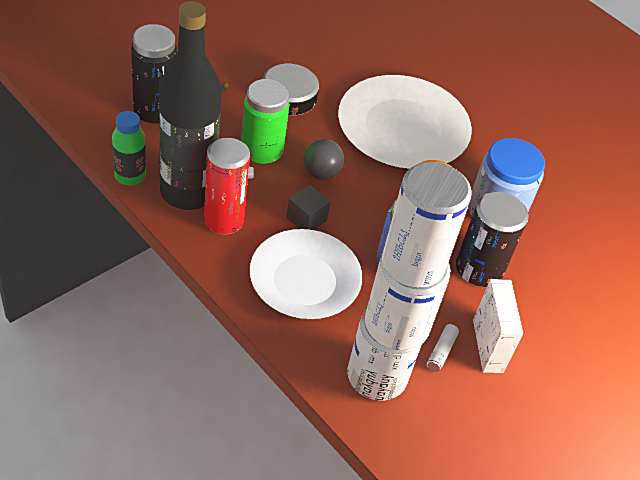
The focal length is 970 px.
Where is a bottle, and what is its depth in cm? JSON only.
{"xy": [129, 149], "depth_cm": 126.6}
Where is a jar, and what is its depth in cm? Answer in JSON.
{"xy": [265, 120], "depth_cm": 130.3}
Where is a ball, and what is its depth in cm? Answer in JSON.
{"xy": [323, 159], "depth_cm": 132.6}
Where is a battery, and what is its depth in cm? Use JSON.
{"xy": [442, 348], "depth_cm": 118.7}
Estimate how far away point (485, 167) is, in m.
1.291
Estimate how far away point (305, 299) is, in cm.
122.7
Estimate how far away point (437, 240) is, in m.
0.922
